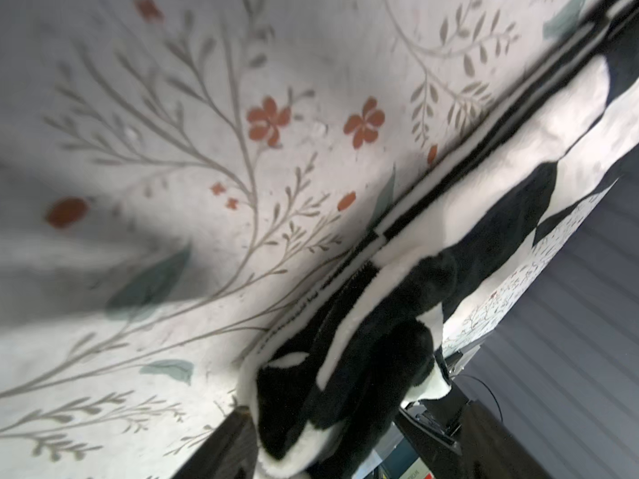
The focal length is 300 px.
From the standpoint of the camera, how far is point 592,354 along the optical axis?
53.9cm

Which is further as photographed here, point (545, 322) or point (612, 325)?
point (545, 322)

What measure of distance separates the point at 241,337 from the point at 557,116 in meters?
0.171

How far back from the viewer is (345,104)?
0.313 feet

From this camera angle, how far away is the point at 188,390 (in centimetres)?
13.7

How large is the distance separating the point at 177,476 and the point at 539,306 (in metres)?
0.754

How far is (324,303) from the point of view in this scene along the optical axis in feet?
0.434

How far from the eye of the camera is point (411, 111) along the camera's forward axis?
4.41 inches

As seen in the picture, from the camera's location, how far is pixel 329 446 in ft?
0.380

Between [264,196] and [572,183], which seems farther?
[572,183]

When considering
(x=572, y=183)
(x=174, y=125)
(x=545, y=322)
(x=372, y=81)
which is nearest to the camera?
(x=174, y=125)

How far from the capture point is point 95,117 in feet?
0.219

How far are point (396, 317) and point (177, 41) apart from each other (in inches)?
3.80

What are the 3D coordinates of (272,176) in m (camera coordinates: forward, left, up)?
(0.096, 0.014, 0.018)

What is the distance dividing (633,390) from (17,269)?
821 mm

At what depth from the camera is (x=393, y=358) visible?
11.2 centimetres

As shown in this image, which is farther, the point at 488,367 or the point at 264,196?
the point at 488,367

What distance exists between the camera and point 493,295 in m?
0.415

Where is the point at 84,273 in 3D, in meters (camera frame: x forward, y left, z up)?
(0.084, 0.059, -0.008)

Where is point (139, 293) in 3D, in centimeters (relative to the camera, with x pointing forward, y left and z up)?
(9.6, 5.2, -1.5)

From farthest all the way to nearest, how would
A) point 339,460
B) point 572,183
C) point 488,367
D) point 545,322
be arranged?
point 488,367, point 545,322, point 572,183, point 339,460

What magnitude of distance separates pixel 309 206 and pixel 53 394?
0.313ft

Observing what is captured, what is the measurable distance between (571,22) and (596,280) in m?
0.612
